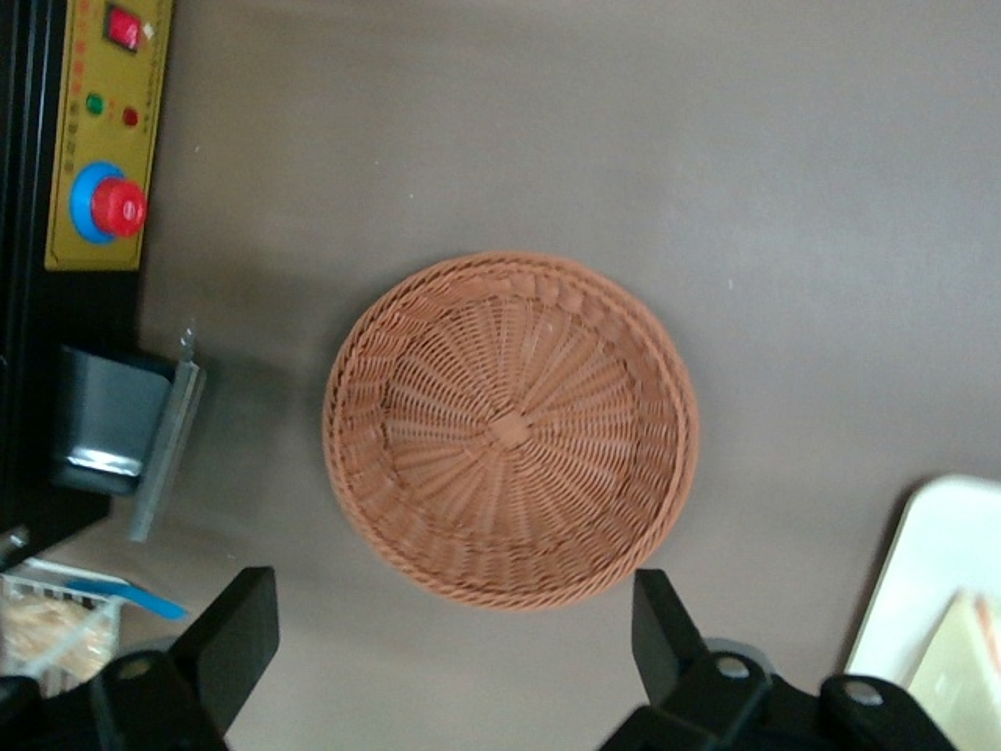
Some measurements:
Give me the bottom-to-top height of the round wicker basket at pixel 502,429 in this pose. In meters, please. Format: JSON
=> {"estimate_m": 0.058}
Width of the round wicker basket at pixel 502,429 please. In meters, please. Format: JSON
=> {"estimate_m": 0.292}
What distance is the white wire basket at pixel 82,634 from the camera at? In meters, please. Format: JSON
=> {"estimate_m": 0.573}
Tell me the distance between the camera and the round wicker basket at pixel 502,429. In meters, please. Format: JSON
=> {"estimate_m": 0.512}
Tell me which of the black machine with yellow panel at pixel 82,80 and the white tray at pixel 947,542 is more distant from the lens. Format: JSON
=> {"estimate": "white tray"}
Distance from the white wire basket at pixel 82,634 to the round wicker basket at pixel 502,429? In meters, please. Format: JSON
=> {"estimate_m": 0.451}
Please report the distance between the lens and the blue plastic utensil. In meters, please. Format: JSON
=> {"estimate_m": 0.590}
